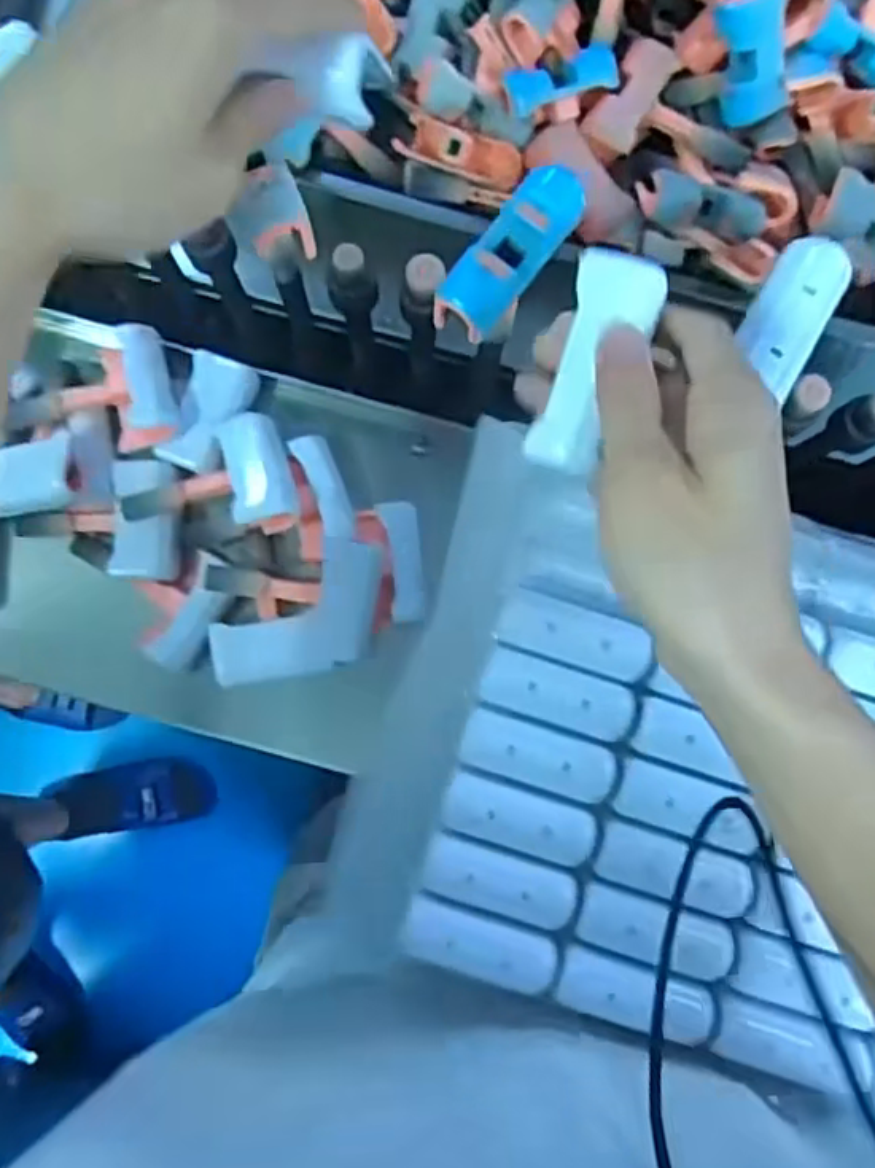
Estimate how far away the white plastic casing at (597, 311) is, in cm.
33.0
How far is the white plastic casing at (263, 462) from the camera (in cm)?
58.2
